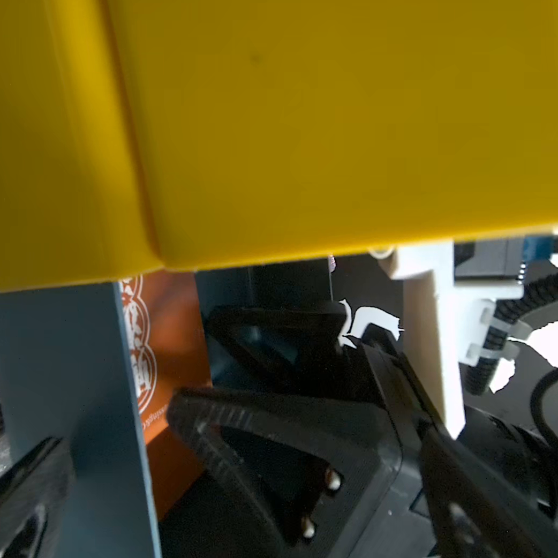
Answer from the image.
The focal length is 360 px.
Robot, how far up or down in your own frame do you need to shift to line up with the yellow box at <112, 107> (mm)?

80 mm up

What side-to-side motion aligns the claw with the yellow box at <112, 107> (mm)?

22 mm to the left

